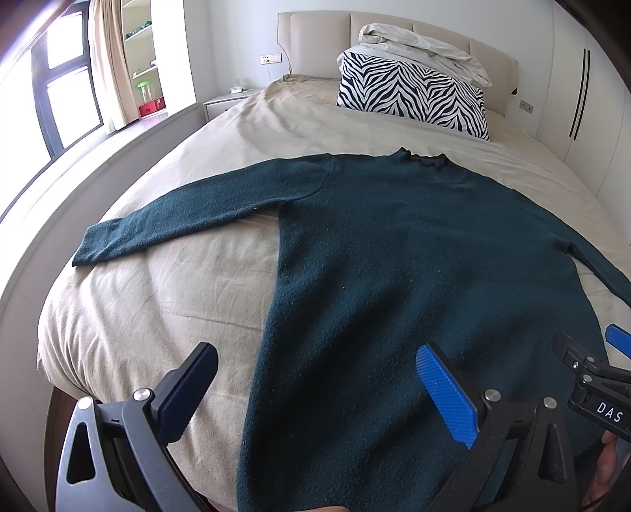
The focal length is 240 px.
Checking: how far is point (332, 406) from my camera right now?
1: 3in
2: 6in
3: 12in
4: 2in
2
Checking: how far is the nightstand located at (229, 101) from my camera right now?
1: 27in
2: 55in
2
Checking: how far is point (301, 240) from my camera right now?
1: 5in
2: 2in
3: 10in
4: 21in
3
Checking: how far is point (305, 396) from my camera right now?
1: 2in
2: 6in
3: 3in
4: 11in
2
Checking: how far is point (196, 163) from my camera right now?
1: 4in
2: 8in
3: 15in
3
Checking: how far is point (249, 403) from my camera right now?
1: 6in
2: 18in
3: 3in
4: 10in
1
Tell me how far into the scene point (202, 175) sits, measured from the camera.
1: 14in
2: 5in
3: 8in
1
